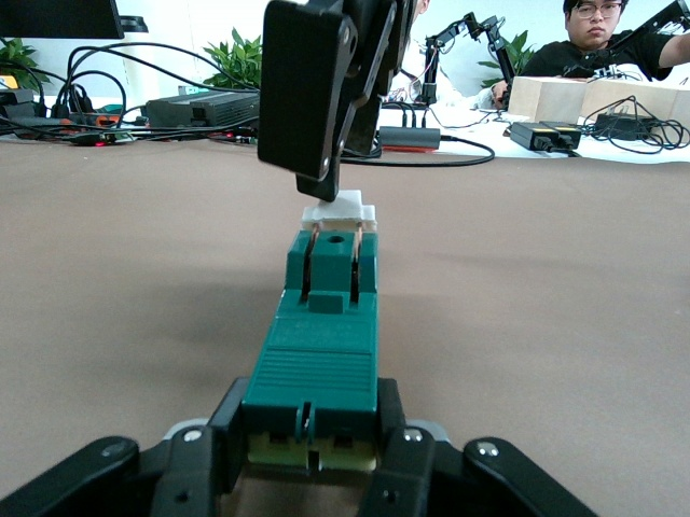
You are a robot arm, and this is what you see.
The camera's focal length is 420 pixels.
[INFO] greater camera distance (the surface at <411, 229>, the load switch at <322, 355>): The surface at <411, 229>
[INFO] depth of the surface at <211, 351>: 0.199 meters
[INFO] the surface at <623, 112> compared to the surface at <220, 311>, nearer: The surface at <220, 311>
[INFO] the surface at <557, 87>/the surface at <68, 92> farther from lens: The surface at <557, 87>
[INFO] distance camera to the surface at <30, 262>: 0.277 meters
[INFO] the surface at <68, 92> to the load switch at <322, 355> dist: 0.813 meters
